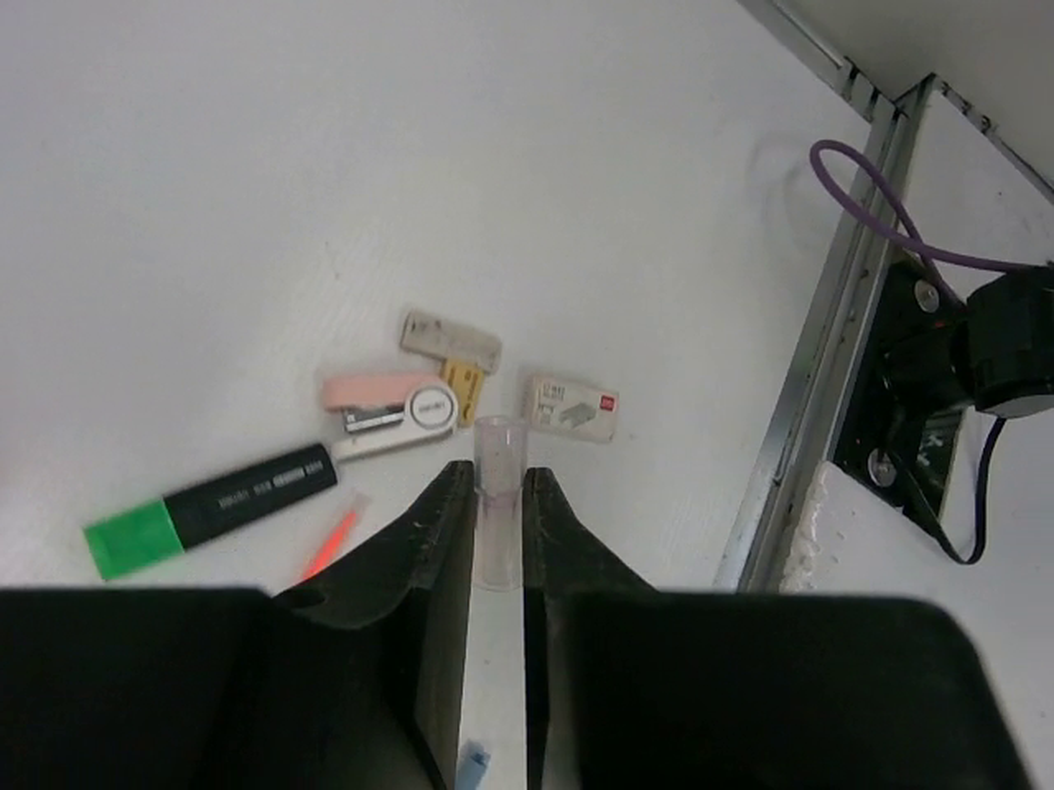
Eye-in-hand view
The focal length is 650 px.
**Question:** Find the depth of the small white eraser near <562, 407>.
**Answer:** 36.2 cm

**Question:** Please estimate the real-world length of the small white eraser near <562, 407>, taking its longest visible dimension.
**Answer:** 5.6 cm

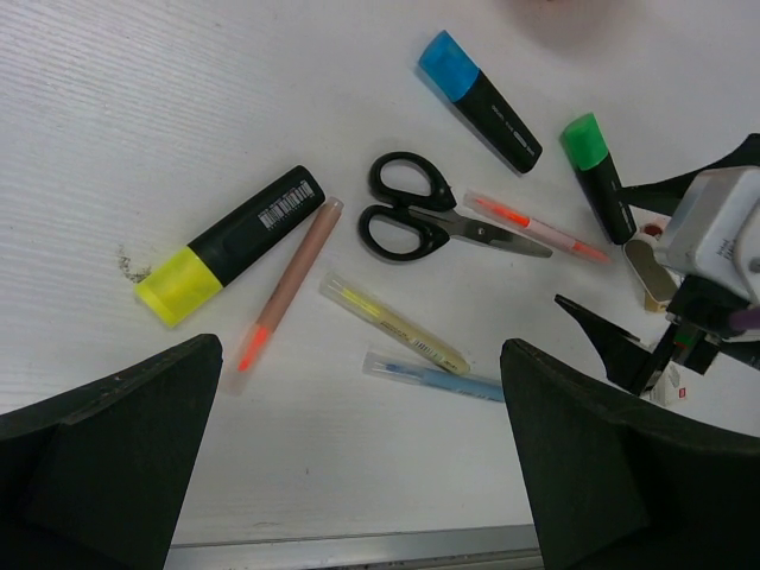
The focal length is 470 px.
**Question:** Find the depth of the scissors near <429, 214>.
**Answer:** 28.9 cm

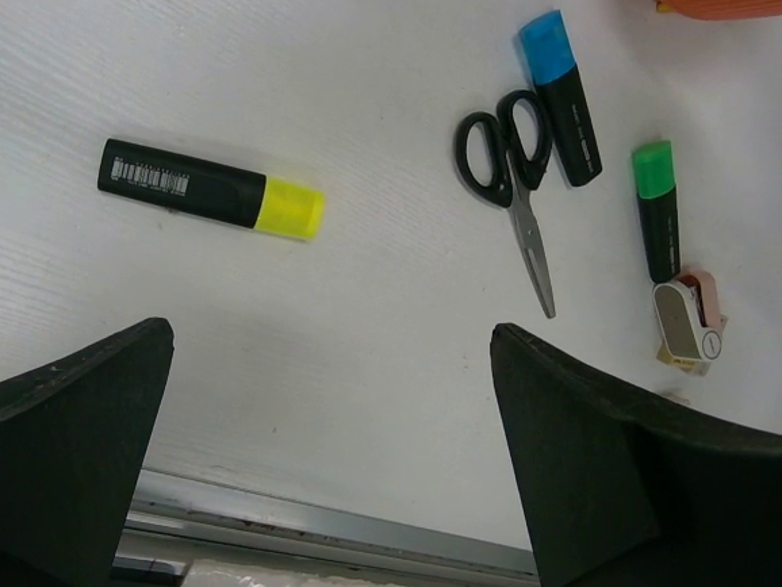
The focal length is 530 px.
**Question:** Find the depth of the yellow highlighter near <225, 194>.
**Answer:** 24.9 cm

